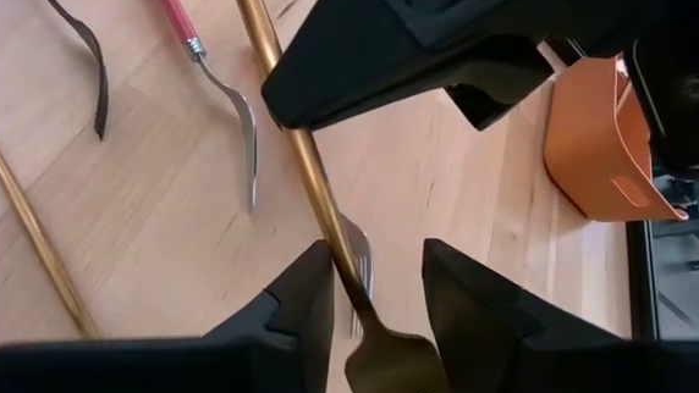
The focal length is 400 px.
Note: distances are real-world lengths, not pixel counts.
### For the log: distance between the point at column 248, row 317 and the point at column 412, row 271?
Roughly 22.5 centimeters

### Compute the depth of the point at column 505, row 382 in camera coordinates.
Roughly 6.4 centimeters

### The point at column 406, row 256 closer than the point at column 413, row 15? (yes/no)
No

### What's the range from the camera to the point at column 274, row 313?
Roughly 6.5 centimeters

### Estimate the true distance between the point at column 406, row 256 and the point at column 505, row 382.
Roughly 21.5 centimeters

